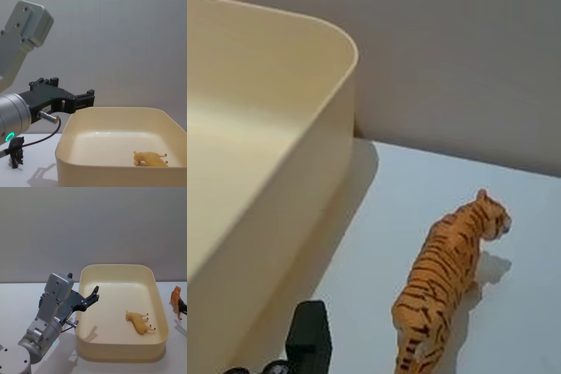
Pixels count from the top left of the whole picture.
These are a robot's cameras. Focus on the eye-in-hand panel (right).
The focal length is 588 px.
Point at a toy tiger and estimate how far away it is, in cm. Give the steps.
Pixel: (439, 285)
Edge pixels: (396, 300), (450, 325)
Span in pixels = √((450 - 396)² + (325 - 300)²) = 60 px
Physical span ≈ 2.4 cm
Depth = focal length · physical span / span in pixels = 588 · 2.4 / 60 = 23.5 cm
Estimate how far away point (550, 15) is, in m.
0.327
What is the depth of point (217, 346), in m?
0.228
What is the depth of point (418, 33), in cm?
34.9
